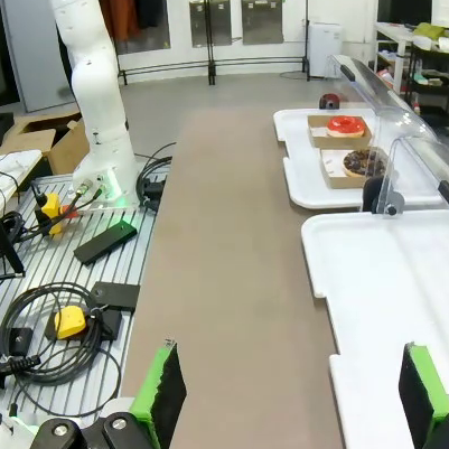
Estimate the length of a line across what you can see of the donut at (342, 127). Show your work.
Real size ≈ 9.0 cm
Edge pixels: (327, 127), (364, 127)
Size in the image = 364 - 327 = 37 px
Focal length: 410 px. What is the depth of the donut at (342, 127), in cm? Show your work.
Distance = focal length × real size / size in the image = 410 × 9.0 / 37 = 99.7 cm
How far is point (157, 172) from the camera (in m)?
1.072
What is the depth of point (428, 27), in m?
2.582
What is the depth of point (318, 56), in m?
3.743
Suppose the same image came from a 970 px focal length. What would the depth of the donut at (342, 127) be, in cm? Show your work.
Distance = focal length × real size / size in the image = 970 × 9.0 / 37 = 235.9 cm
